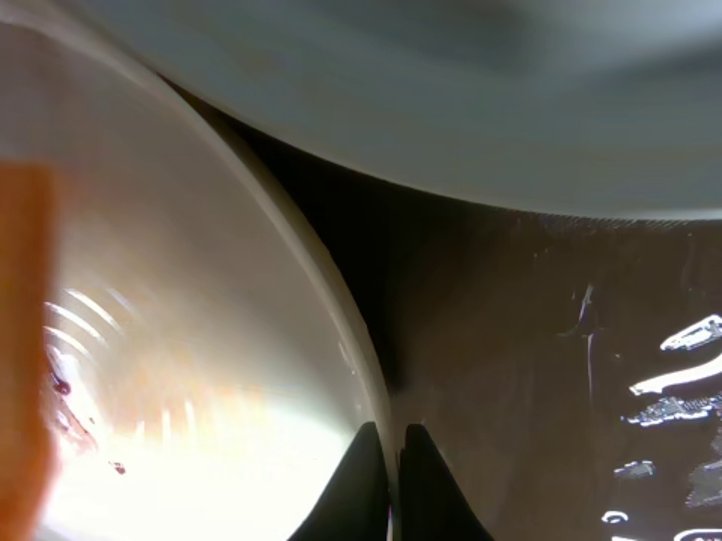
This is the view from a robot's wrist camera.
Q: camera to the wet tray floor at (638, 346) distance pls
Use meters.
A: 0.083 m.
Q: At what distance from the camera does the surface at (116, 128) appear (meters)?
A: 0.097 m.
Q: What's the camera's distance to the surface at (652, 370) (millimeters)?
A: 84 mm.
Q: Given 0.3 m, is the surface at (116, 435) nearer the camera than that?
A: Yes.
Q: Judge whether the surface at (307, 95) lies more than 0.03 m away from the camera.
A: Yes.
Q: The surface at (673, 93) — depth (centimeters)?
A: 6.2 cm.
